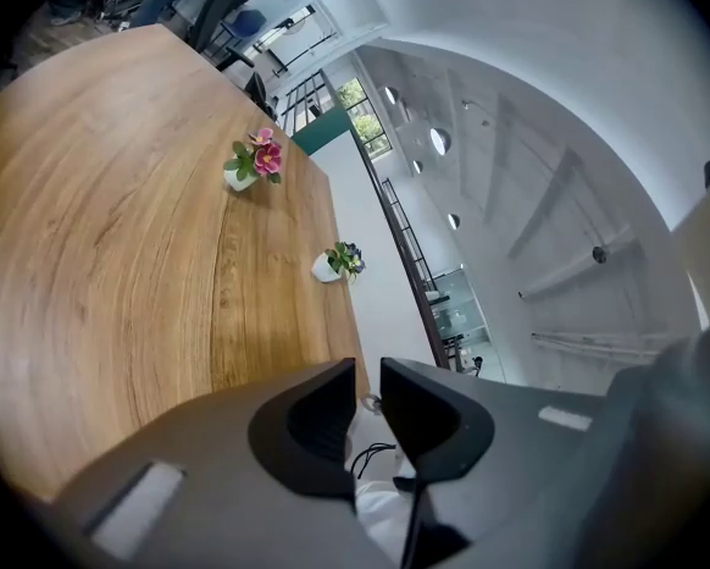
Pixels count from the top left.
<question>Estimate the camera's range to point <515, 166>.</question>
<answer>~243.6 cm</answer>
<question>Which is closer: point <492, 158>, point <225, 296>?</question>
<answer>point <225, 296></answer>
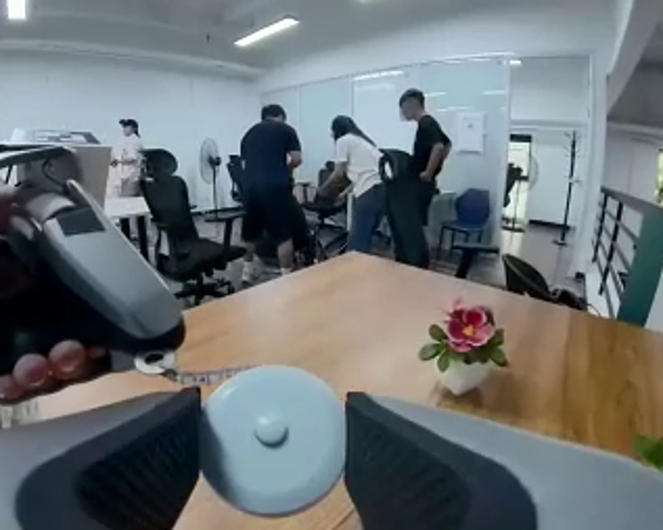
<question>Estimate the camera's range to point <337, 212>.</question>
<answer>~436.4 cm</answer>
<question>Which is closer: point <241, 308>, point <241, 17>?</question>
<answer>point <241, 308></answer>
